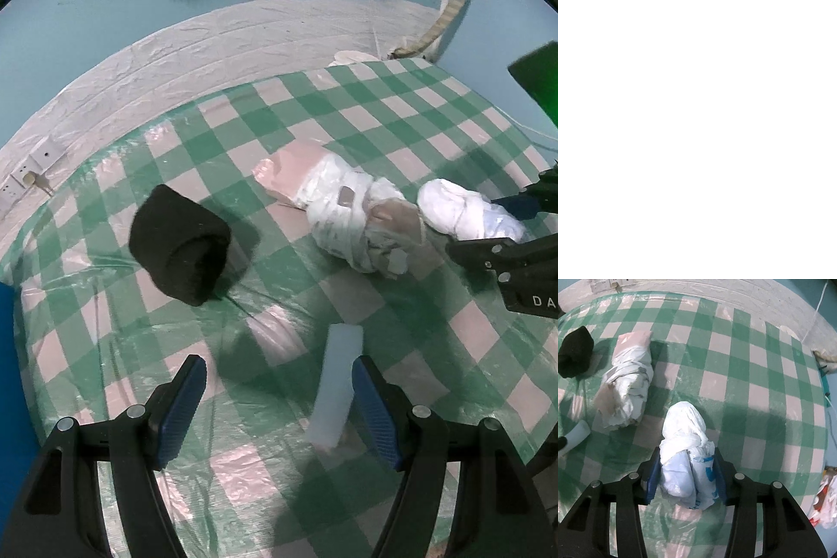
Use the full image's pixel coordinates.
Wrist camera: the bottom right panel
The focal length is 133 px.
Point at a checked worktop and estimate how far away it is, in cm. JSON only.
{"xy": [756, 386], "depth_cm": 15.2}
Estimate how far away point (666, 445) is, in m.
0.10
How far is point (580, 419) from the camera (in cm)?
13.3
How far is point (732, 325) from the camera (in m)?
0.16
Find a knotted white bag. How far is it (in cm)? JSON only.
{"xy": [685, 451], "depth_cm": 9.2}
